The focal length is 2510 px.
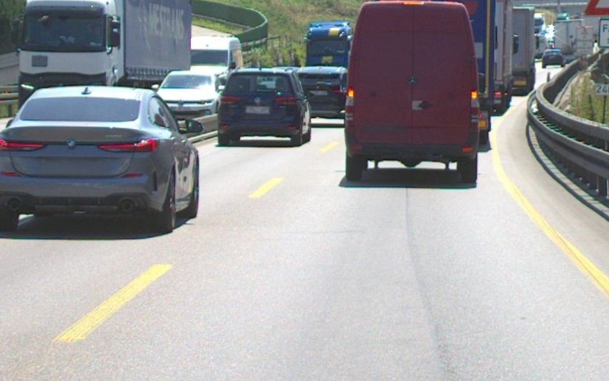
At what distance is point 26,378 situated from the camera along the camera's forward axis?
42.4 ft

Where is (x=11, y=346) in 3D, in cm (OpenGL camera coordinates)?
(-167, -88, -1437)

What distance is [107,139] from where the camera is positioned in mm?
23530

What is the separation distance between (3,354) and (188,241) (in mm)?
9382

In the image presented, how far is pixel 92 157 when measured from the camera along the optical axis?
2354 centimetres

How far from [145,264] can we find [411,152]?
1551 centimetres

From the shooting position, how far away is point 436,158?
122ft

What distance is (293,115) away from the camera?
52.2 m

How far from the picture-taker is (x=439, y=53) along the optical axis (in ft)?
117

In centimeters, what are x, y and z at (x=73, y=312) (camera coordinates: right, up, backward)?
(-151, -79, -1646)

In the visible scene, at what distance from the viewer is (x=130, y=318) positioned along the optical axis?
1590cm

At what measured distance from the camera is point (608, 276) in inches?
767

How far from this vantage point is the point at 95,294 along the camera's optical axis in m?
17.6

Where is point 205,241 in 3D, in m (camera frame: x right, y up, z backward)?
(-0.92, -0.47, -23.33)
